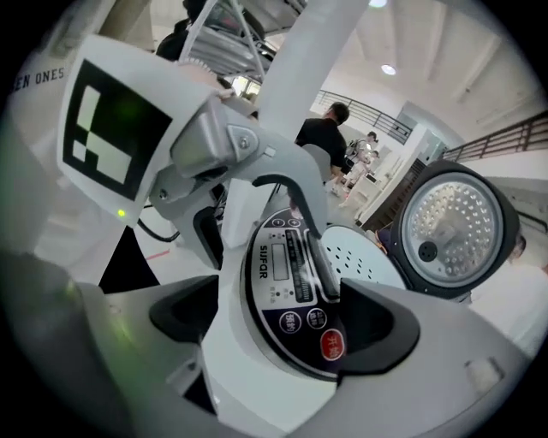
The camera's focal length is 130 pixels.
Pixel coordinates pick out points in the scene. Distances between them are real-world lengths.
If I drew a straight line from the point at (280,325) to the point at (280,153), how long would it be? ~5.0 in
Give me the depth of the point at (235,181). ~34.4 in
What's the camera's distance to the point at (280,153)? ~3.7 in
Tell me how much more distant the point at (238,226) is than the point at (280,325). ~38.5 in
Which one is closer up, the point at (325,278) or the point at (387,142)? The point at (325,278)
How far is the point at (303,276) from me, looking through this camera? ~4.1 in
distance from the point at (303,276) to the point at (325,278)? ~0.8 in
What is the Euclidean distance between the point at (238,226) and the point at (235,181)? ~14.8 in
